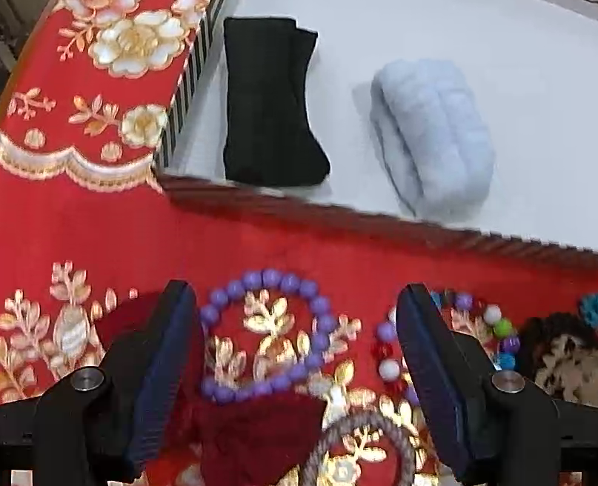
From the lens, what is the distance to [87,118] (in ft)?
0.793

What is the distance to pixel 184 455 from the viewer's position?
7.73 inches

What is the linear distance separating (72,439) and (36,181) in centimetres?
20.4

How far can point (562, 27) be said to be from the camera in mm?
287

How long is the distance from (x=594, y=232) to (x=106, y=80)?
315mm

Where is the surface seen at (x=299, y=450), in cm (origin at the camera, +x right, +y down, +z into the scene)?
(0.1, 9.3, 18.9)

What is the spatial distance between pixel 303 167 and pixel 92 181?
0.383 ft

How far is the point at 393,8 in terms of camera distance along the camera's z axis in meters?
0.277

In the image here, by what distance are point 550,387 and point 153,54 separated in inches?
11.62

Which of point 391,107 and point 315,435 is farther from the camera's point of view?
point 391,107

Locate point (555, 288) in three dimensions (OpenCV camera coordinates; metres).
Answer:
(0.144, 0.029, 0.229)

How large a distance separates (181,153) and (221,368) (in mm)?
111

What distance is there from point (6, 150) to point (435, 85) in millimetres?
239

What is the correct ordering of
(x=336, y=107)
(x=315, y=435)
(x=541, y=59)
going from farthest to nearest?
(x=541, y=59) > (x=336, y=107) > (x=315, y=435)

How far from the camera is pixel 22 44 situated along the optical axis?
3.471ft

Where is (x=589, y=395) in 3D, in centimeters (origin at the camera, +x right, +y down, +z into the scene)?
(13.9, 7.8, 18.0)

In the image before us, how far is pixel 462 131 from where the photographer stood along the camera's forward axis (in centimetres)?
20.7

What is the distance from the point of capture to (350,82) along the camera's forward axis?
0.256 m

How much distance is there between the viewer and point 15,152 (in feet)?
0.729

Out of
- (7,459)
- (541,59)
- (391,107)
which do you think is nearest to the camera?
(7,459)

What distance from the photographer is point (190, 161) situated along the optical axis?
23.3 centimetres

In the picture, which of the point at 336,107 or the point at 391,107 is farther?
the point at 336,107

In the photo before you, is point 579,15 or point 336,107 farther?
point 579,15
